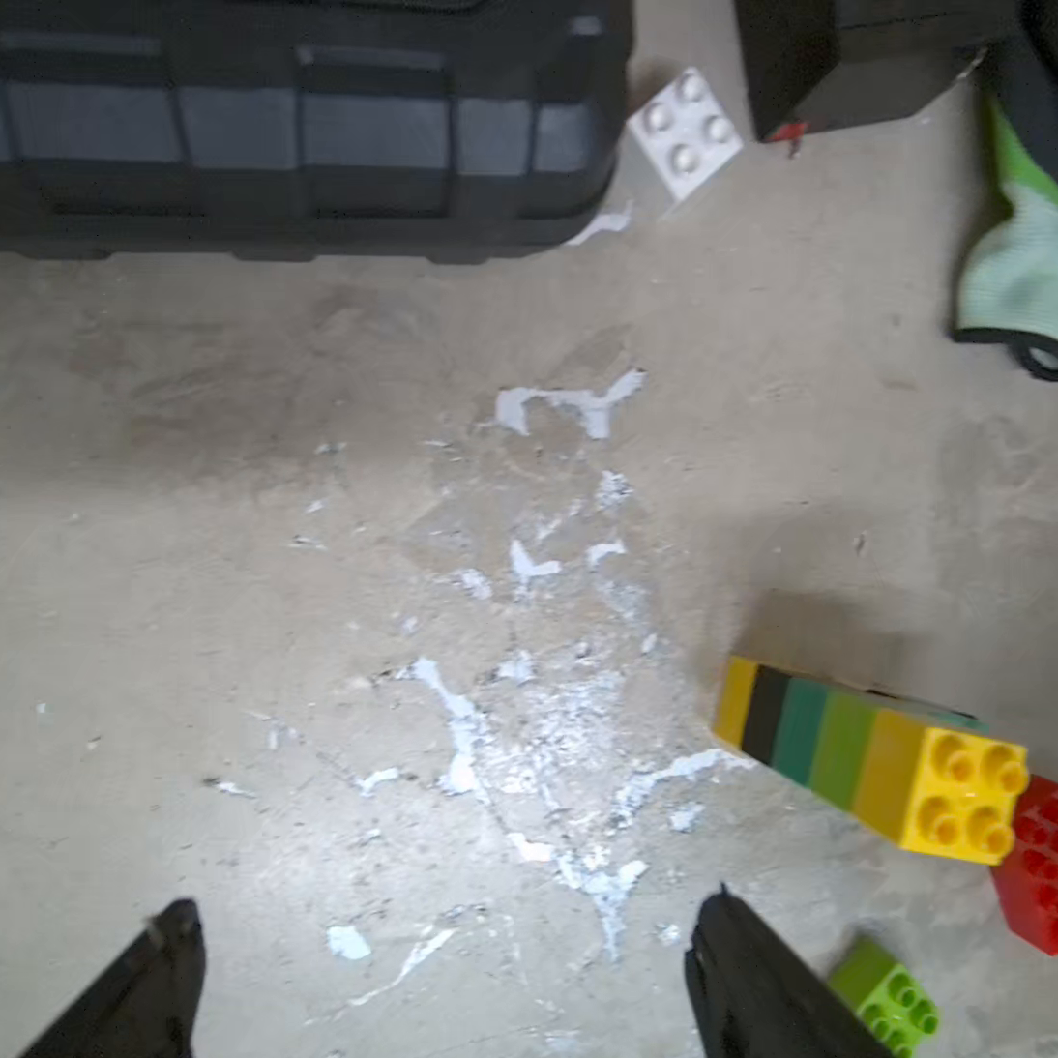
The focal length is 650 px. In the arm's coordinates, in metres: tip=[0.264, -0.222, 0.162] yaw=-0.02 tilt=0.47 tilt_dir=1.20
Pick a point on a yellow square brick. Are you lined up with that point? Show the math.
Yellow square brick: pixel (945, 779)
Spot straight below the gripper: (394, 699)
Gap right in the image: about 0.137 m
Gap up in the image: about -0.003 m
Image right, in the arm's axes = (cos(yaw), sin(yaw)) = (cos(-0.02), sin(-0.02)) = (1.000, -0.020)
Image up, in the arm's axes = (-sin(yaw), cos(yaw)) = (0.020, 1.000)
Move = gap right * image right + gap up * image up = 0.137 * (1.000, -0.020) + (-0.003) * (0.020, 1.000) = (0.137, -0.006) m
New position = tip + move = (0.264, -0.222) + (0.137, -0.006) = (0.401, -0.228) m
Length of the move = sqrt(0.137^2 + (-0.006)^2) = 0.137 m
Lined up (within 0.02 m)? 0.137 >= 0.02, so no
